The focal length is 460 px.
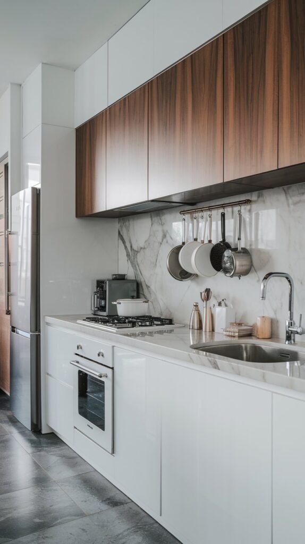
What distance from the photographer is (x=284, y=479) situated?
4.74 ft

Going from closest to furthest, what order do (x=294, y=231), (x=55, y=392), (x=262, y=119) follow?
1. (x=262, y=119)
2. (x=294, y=231)
3. (x=55, y=392)

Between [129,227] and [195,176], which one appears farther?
[129,227]

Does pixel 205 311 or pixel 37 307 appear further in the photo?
pixel 37 307

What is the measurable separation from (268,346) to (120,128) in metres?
1.69

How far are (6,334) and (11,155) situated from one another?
1.69 meters

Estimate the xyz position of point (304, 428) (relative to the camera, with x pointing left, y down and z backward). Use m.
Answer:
(-0.45, 0.47, -1.38)

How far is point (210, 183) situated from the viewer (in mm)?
2170

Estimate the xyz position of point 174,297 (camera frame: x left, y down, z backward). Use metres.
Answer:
(-0.14, 0.17, -3.11)

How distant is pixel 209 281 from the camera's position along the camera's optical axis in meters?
2.78

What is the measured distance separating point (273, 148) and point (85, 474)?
2080mm

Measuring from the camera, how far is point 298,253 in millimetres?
2168

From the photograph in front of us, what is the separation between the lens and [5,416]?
150 inches

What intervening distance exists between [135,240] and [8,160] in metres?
1.58

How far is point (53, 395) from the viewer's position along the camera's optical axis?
3.32 m

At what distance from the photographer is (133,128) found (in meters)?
2.85

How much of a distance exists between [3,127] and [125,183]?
181 cm

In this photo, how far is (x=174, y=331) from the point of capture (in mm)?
2592

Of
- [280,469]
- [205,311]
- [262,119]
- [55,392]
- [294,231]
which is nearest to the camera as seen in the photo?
[280,469]

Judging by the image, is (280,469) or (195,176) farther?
(195,176)

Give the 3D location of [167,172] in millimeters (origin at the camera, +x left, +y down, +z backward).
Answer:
(-81, -536, -2500)

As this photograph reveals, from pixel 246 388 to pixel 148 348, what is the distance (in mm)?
637

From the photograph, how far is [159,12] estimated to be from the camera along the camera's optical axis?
2.57 meters
